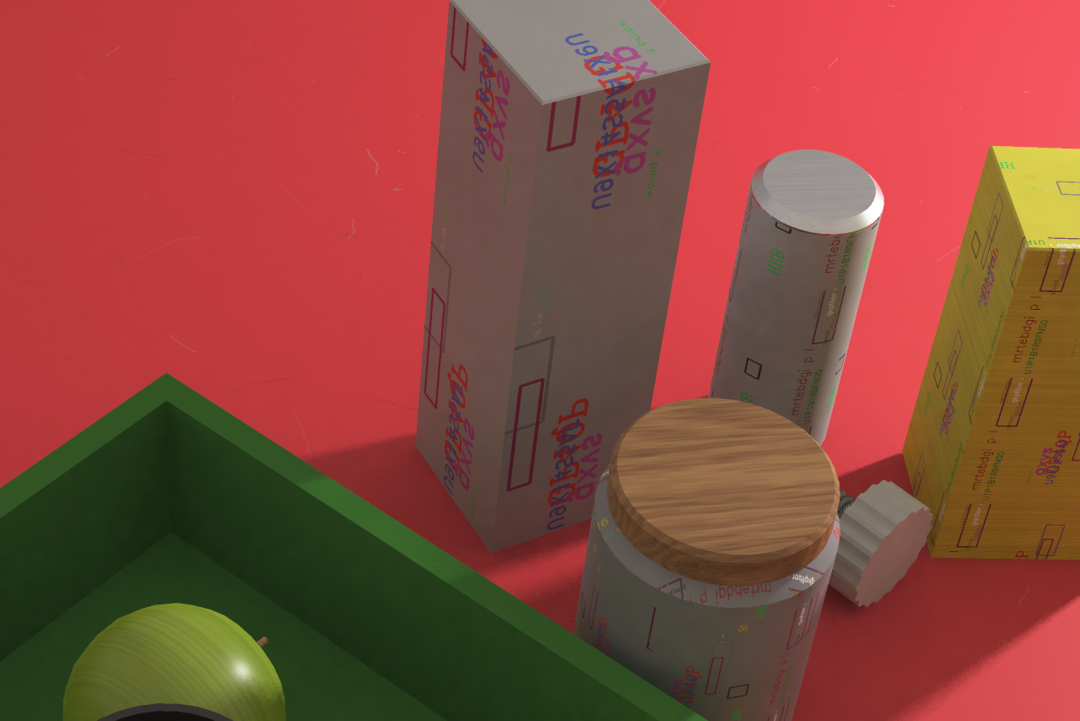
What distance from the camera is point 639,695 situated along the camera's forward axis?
73.4 centimetres

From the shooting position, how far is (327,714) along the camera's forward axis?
80.6cm

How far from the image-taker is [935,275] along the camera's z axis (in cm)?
103.7

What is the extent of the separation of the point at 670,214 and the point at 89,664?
262 millimetres

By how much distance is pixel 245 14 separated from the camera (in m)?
1.146

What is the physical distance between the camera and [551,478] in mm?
864

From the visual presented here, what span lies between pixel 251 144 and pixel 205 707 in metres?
0.411

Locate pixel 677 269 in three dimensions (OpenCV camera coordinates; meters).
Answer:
(0.065, -0.043, 1.022)

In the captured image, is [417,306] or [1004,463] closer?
[1004,463]

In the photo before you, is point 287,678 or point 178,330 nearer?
point 287,678

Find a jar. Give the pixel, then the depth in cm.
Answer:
[712,556], 71.1 cm

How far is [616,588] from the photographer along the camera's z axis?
740mm

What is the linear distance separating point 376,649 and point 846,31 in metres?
0.524

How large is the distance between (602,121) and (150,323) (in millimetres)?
295

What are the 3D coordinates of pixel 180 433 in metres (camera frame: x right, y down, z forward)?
(-0.136, 0.028, 0.823)

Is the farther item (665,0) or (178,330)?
(665,0)

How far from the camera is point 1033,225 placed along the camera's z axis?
2.616ft

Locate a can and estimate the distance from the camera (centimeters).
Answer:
[797,285], 85.9 centimeters

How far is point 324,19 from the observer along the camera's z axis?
1.150m
